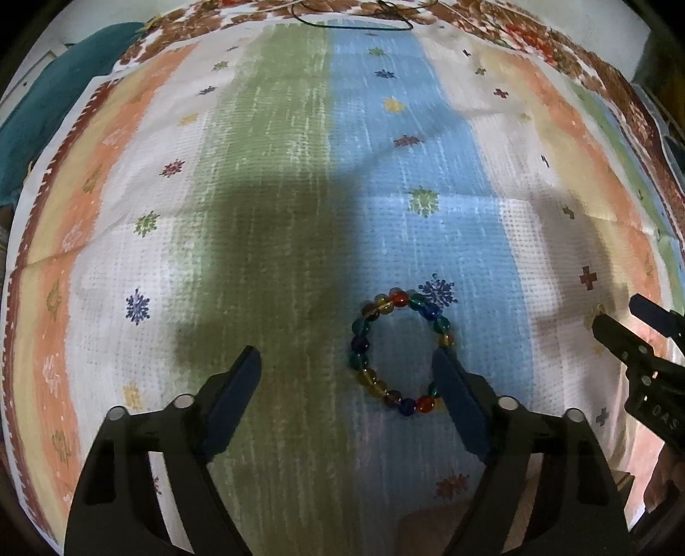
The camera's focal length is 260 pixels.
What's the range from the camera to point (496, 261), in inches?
It's roughly 5.8 in from the lens.
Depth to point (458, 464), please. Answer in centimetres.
Close to 11.2 cm.
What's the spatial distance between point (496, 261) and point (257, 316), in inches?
Around 5.7 in.
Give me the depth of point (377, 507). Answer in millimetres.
Point (377, 507) sits about 102 mm away.
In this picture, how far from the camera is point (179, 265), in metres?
Maybe 0.137 m.
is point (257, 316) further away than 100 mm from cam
Yes.
